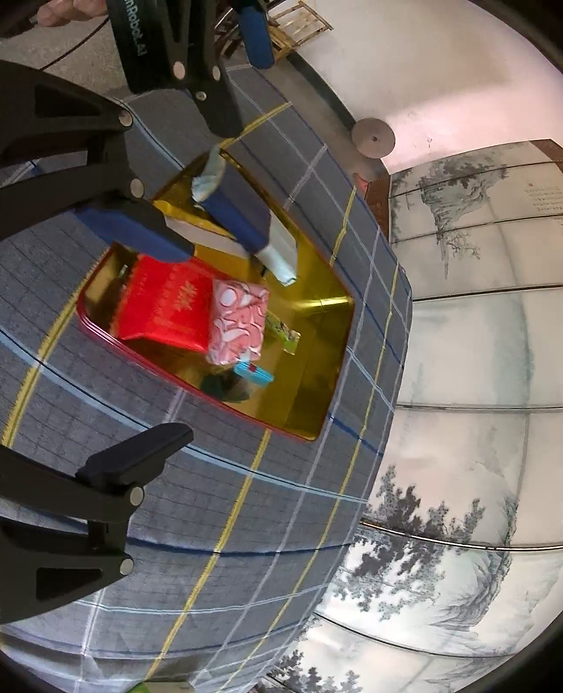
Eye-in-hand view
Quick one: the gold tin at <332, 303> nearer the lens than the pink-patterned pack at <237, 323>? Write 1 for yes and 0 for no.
0
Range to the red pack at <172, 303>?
14 cm
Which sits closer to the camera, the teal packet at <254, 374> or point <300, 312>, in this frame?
the teal packet at <254, 374>
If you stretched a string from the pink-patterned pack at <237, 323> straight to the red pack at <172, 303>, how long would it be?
4 cm
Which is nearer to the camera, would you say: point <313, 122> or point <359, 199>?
point <359, 199>
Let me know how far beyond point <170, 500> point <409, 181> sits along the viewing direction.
133 cm
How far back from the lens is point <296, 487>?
30 cm
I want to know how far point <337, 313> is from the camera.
31 cm
